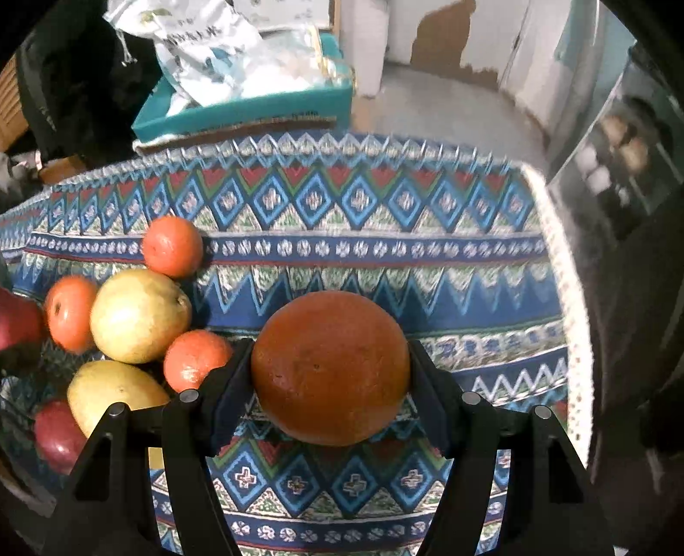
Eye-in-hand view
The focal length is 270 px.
* **sensor-to-surface at x=193, y=239 distance:** 16 cm.
* **d(the surface at x=375, y=498, the surface at x=218, y=283):** 19 cm.
* **the surface at x=218, y=283 depth value:** 18 cm.
* **Distance (the surface at x=129, y=207, the surface at x=243, y=293):** 16 cm.
* **distance from camera to the surface at x=503, y=97:** 107 cm.
